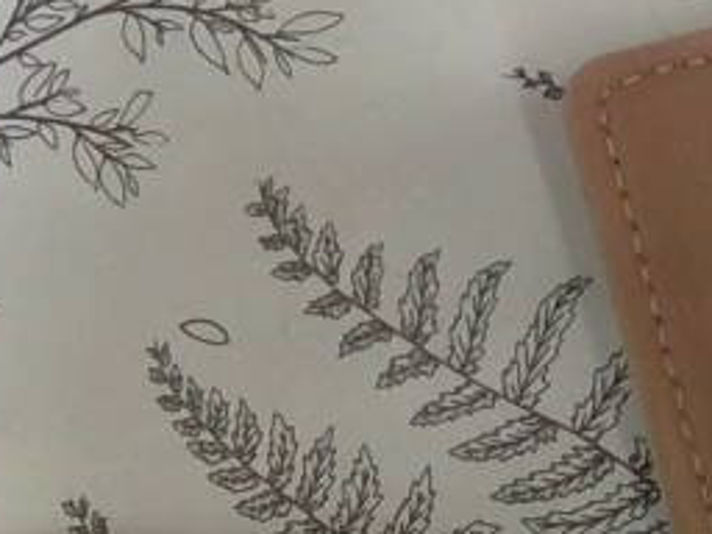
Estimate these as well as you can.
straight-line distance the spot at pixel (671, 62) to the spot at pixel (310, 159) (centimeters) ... 3.7
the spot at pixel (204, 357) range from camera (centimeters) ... 11.3
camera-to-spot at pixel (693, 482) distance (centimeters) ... 9.8
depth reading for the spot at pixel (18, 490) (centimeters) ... 11.8
